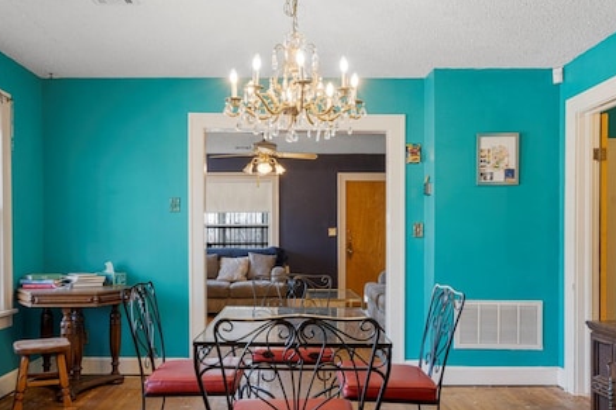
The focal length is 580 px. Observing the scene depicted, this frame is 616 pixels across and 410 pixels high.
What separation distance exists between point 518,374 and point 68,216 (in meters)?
3.83

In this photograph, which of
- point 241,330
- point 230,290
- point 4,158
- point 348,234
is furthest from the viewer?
point 348,234

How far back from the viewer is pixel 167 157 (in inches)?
187

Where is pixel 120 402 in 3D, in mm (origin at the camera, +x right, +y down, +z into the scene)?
(-1307, 1375, 3908)

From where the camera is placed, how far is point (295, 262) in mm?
9310

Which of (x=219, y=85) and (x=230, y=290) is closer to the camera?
(x=219, y=85)

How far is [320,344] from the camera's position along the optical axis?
7.68 ft

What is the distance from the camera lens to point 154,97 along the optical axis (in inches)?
188

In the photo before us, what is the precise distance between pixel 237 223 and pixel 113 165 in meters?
4.66

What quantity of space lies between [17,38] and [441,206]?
3.23m

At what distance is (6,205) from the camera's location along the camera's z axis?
4093 mm

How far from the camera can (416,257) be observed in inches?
187

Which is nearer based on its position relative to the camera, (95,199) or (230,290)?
(95,199)

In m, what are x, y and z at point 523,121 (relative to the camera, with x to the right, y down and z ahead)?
(1.67, -0.64, 4.57)

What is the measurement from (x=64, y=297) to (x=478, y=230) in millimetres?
3123

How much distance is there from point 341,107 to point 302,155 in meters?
3.41

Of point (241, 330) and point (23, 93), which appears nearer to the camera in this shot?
point (241, 330)

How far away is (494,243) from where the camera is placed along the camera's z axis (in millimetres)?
4514

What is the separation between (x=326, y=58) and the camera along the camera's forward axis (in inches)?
168

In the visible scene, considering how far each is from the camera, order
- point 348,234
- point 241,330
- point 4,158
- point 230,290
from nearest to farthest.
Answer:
point 241,330, point 4,158, point 230,290, point 348,234

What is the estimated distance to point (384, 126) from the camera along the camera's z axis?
4799 mm

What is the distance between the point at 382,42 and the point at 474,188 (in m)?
1.38

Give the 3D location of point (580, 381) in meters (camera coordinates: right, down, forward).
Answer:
(2.01, 1.30, 4.23)
